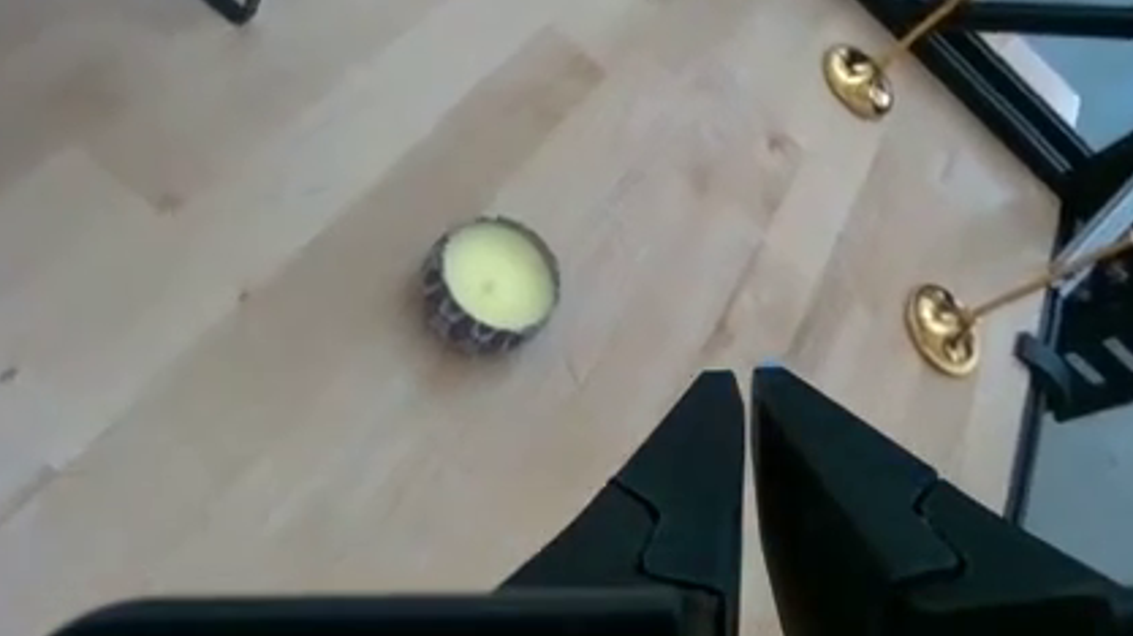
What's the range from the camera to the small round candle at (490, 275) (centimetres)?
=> Around 40.6 centimetres.
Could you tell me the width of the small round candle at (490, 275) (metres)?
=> It's about 0.062 metres across.
